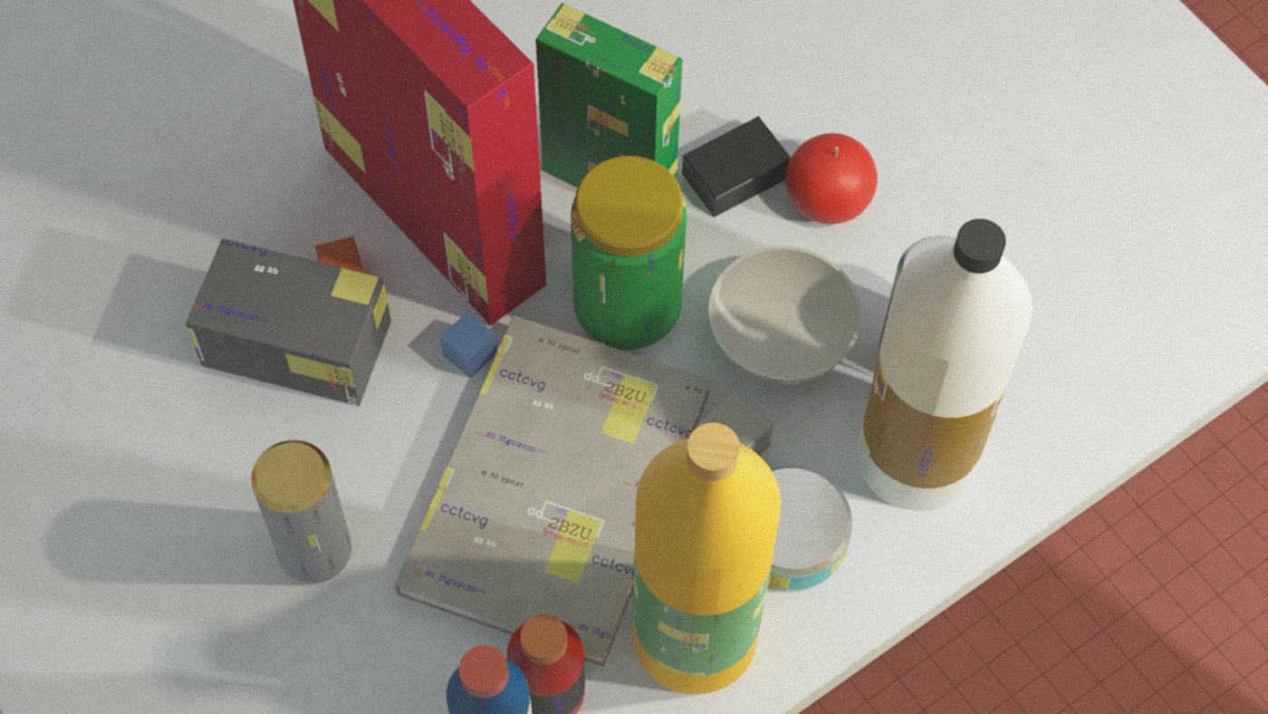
Measured in 3D, the distance from the can seen at (808, 529) to the spot at pixel (672, 683) is 0.5 feet.
Looking through the camera, the can seen at (808, 529) is about 4.9 feet away.
In this image, the depth of the spot at pixel (530, 293) is roughly 5.3 feet.
The front-to-back separation from the bottle seen at (943, 369) back to the spot at pixel (533, 358) is 0.7 feet.
